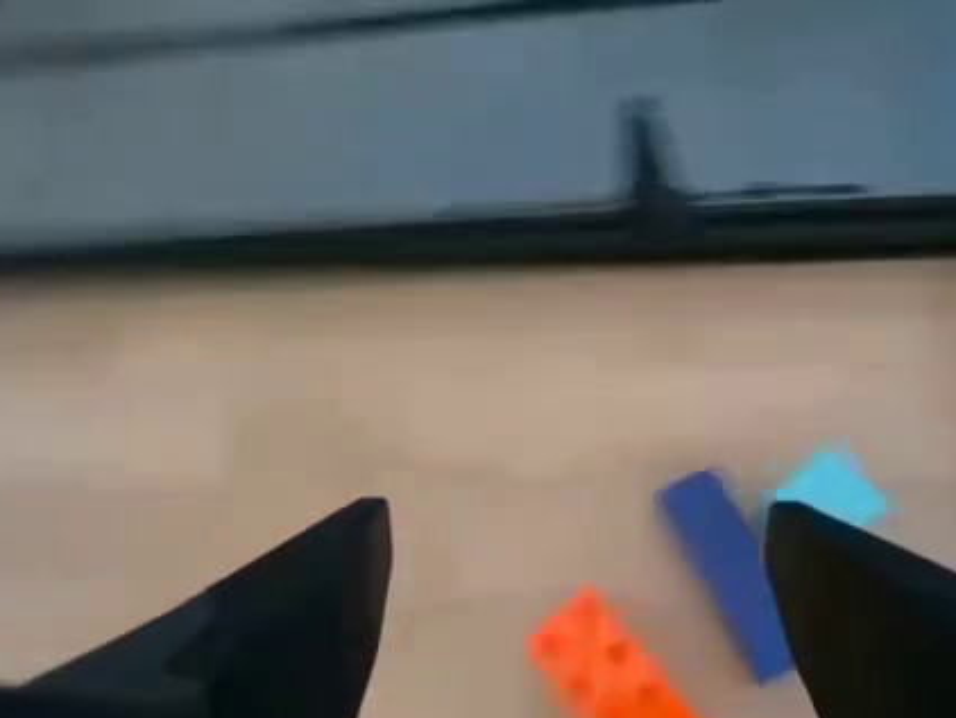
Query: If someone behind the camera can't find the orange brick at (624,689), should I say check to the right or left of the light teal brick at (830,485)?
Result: left
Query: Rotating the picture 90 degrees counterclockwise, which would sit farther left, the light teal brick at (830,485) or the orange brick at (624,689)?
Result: the light teal brick
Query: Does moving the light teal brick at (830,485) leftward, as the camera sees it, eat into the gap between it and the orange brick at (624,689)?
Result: yes
